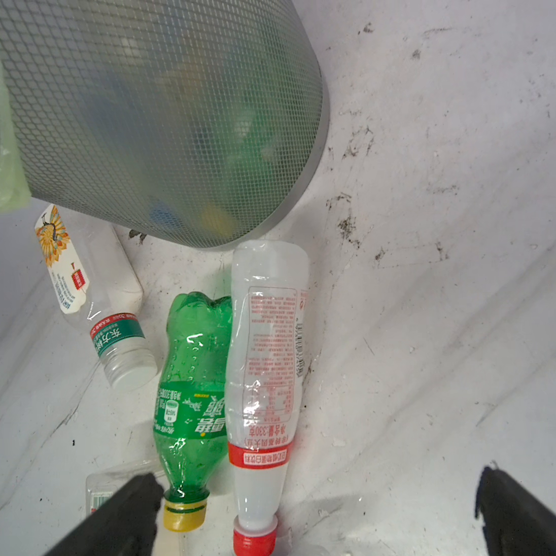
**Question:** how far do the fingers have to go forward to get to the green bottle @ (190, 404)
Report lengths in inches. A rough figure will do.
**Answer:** The green bottle @ (190, 404): 5 inches.

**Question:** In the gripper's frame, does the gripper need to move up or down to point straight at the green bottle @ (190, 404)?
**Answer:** Go down.

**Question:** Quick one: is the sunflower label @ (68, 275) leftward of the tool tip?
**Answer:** yes

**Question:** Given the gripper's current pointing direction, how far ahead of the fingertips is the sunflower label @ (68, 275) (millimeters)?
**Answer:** Roughly 232 millimeters ahead of the tips.

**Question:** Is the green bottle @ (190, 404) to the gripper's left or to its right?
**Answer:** Pretty sure it's left.

